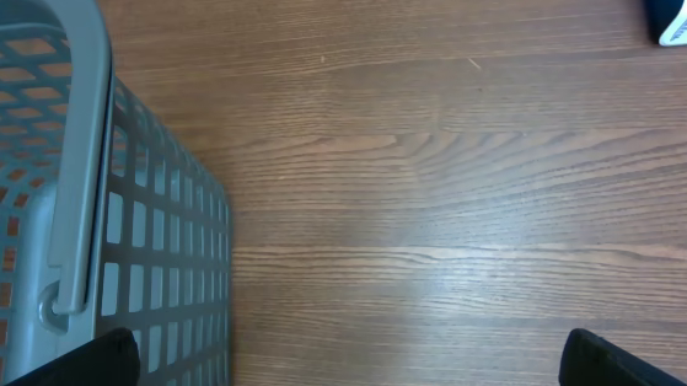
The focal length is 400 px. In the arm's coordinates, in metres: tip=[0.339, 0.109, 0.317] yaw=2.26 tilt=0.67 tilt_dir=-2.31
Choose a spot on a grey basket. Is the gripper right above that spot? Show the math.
Grey basket: at (89, 210)
Spot straight below the gripper: (376, 306)
Error right in the image: about -0.106 m
Error up in the image: about 0.044 m
Image right, in the arm's axes = (cos(yaw), sin(yaw)) = (cos(2.26), sin(2.26)) = (-0.636, 0.772)
Image up, in the arm's axes = (-sin(yaw), cos(yaw)) = (-0.772, -0.636)
Move = error right * image right + error up * image up = -0.106 * (-0.636, 0.772) + 0.044 * (-0.772, -0.636) = (0.033, -0.110) m
New position = tip + move = (0.339, 0.109) + (0.033, -0.110) = (0.372, -0.001) m
Length of the move = sqrt(0.033^2 + (-0.110)^2) = 0.115 m
Lined up (within 0.02 m)? 0.115 >= 0.02, so no
